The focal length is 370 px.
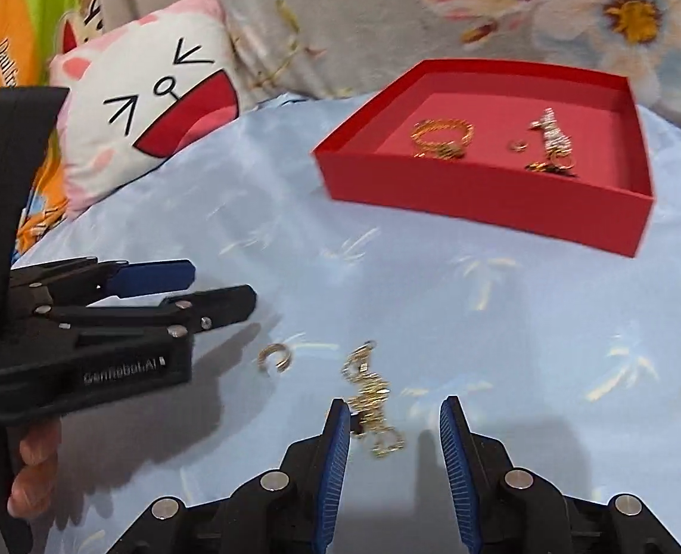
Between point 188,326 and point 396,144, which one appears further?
point 396,144

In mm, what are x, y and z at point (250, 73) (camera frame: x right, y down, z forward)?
(-182, -389, 616)

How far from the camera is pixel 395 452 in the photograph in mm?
136

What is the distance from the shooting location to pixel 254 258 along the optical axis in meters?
0.264

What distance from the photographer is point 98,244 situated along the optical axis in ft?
1.229

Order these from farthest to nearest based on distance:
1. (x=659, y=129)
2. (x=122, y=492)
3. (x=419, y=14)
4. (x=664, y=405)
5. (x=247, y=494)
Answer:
1. (x=419, y=14)
2. (x=659, y=129)
3. (x=122, y=492)
4. (x=664, y=405)
5. (x=247, y=494)

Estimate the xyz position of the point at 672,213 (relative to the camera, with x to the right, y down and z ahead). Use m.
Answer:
(0.255, -0.061, 0.199)

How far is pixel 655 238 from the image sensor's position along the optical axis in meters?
0.187

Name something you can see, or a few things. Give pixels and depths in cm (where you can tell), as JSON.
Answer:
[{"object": "small gold ring", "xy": [273, 356]}, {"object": "red open box", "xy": [479, 198], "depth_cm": 22.3}, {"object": "cartoon-face pillow", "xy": [154, 120], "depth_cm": 49.2}, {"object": "gold chain", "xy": [370, 403]}]

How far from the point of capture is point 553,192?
0.187 metres

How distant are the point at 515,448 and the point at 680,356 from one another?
0.110m

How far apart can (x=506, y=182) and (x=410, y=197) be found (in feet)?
0.240

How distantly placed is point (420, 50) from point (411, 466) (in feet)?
1.662

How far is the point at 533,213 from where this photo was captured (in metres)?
0.206

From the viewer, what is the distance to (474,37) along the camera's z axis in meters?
0.381

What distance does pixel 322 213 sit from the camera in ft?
0.954

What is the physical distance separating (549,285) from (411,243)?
92mm

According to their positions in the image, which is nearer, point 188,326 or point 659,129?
point 188,326
